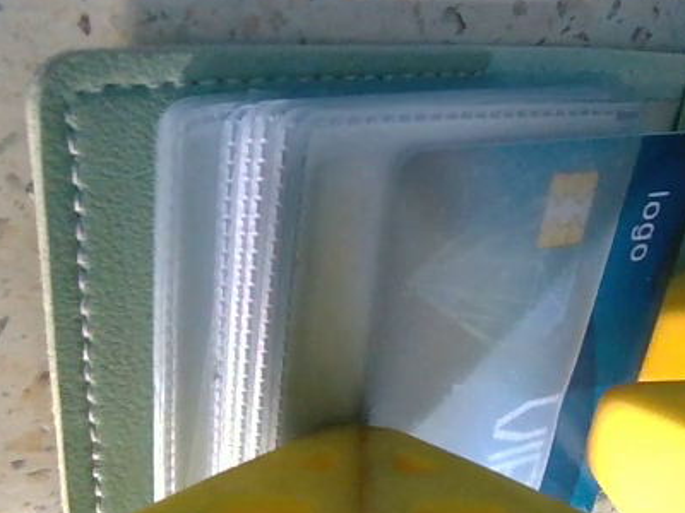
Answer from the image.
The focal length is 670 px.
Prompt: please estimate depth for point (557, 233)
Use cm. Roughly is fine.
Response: Around 10 cm.

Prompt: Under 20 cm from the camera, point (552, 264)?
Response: yes

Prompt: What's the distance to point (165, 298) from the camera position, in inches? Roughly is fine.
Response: Around 3 in.

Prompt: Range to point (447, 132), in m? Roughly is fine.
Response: Roughly 0.08 m from the viewpoint.

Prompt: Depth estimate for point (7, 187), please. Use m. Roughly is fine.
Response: Approximately 0.07 m.

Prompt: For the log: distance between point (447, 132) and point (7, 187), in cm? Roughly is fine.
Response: That's roughly 5 cm.

